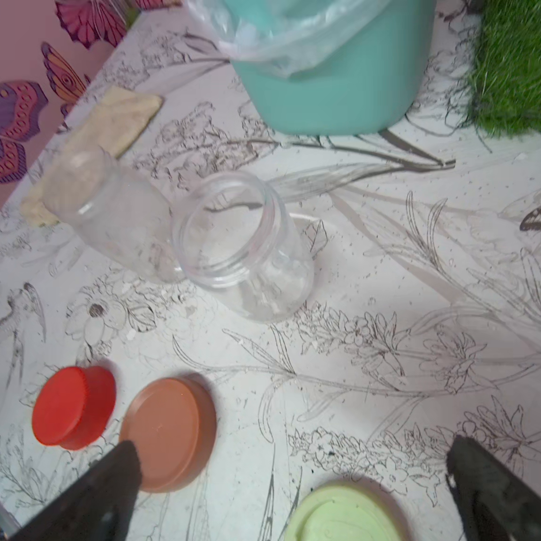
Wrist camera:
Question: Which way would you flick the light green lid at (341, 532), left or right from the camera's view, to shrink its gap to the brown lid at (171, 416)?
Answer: Left.

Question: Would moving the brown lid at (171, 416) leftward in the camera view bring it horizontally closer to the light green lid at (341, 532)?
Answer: No.

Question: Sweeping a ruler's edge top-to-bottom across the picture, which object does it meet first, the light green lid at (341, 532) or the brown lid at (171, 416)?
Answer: The brown lid.

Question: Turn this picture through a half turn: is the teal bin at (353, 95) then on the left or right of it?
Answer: Left.

